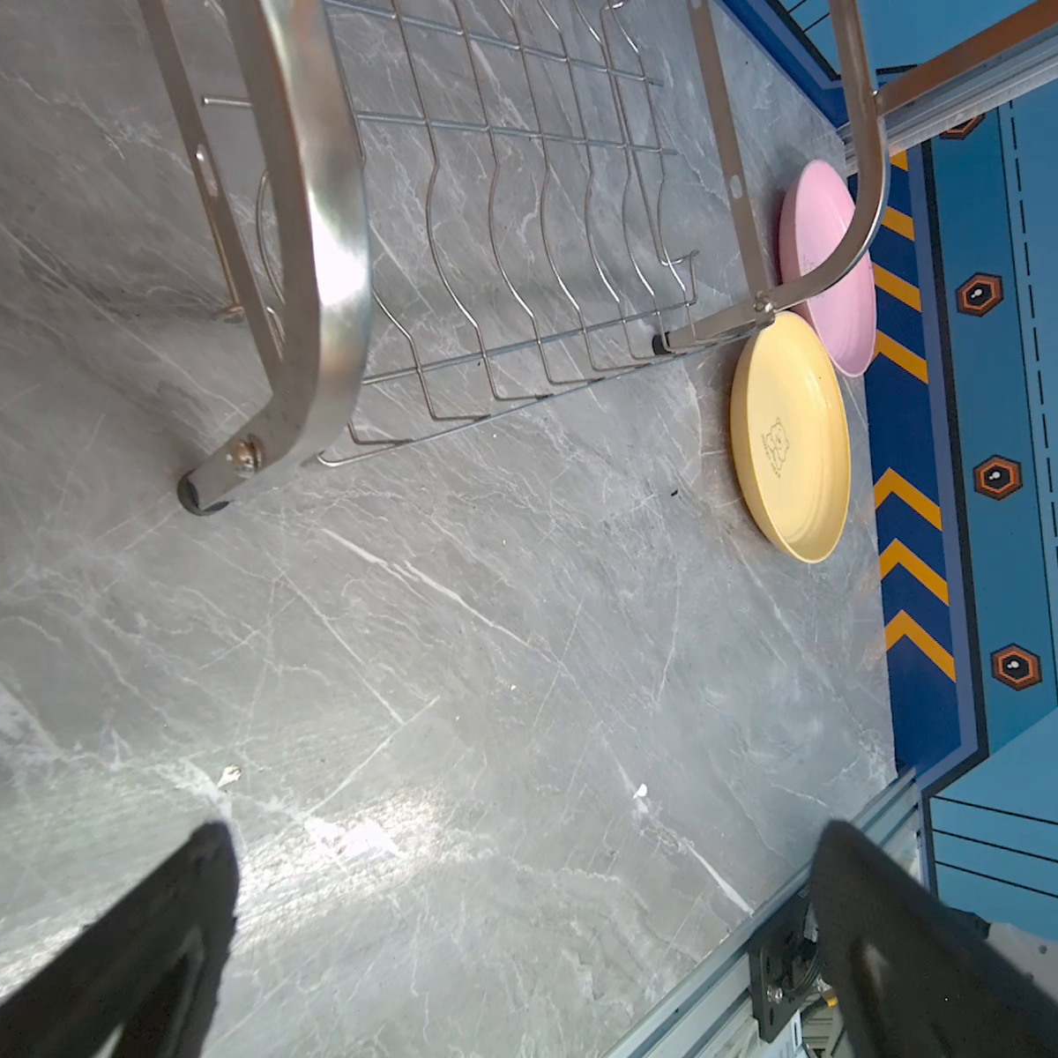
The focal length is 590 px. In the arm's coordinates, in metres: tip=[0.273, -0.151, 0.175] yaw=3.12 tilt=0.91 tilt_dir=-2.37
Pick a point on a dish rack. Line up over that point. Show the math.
Dish rack: pixel (471, 270)
Where the gripper would land: (218, 718)
Error right in the picture ≈ 0.108 m
Error up in the picture ≈ 0.197 m
Picture right, in the arm's axes = (cos(yaw), sin(yaw)) = (cos(3.12), sin(3.12)) = (-1.000, 0.022)
Picture up, in the arm's axes = (-sin(yaw), cos(yaw)) = (-0.022, -1.000)
Move = error right · picture right + error up · picture up = 0.108 · (-1.000, 0.022) + 0.197 · (-0.022, -1.000) = (-0.112, -0.195) m
New position = tip + move = (0.273, -0.151) + (-0.112, -0.195) = (0.161, -0.346) m
Length of the move = √((-0.112)² + (-0.195)²) = 0.225 m
Lined up already (within 0.02 m)? 0.225 ≥ 0.02, so no
